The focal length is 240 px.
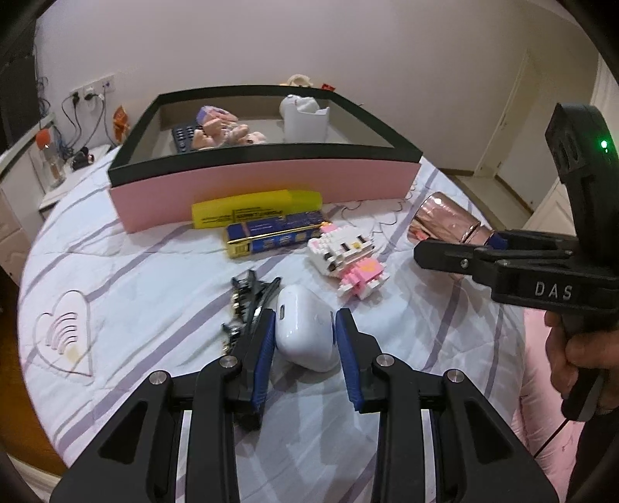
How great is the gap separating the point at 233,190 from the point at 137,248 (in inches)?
3.38

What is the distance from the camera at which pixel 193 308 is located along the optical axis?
0.422 ft

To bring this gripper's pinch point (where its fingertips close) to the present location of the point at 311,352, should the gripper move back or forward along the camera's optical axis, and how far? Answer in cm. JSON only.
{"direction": "back", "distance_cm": 3.5}

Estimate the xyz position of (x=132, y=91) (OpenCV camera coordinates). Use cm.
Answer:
(-76.6, -72.8, 66.4)

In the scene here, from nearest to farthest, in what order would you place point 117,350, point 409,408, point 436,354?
point 409,408 → point 117,350 → point 436,354

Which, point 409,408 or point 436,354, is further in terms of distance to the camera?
point 436,354

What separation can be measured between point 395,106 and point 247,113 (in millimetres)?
1450

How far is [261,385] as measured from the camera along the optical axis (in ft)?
0.226

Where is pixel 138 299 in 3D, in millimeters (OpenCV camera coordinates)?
(-104, 28, 123)

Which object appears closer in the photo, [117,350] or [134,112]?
[117,350]

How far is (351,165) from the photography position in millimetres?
190

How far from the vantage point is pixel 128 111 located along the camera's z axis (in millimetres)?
722

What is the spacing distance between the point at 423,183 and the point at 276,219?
219 mm

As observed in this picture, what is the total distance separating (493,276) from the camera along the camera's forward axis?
0.276 feet

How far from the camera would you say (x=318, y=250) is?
0.154 meters

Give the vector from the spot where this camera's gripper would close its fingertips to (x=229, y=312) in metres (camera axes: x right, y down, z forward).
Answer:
(-0.043, -0.001, 0.002)

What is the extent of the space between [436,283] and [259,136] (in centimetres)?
20.3

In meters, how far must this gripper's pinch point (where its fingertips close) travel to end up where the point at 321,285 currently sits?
0.031

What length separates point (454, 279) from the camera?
0.175 meters

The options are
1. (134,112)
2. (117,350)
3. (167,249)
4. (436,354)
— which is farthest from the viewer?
(134,112)

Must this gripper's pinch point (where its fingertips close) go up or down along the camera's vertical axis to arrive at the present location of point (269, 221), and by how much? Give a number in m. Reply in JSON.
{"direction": "up", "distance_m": 0.058}

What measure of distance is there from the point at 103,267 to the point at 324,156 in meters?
0.190

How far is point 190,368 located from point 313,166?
16.3 cm

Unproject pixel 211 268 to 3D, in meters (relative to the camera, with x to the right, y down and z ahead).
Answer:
(-0.061, 0.010, 0.149)

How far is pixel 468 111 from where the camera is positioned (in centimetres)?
152.4

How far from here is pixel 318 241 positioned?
0.158m

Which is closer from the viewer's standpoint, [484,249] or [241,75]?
[484,249]
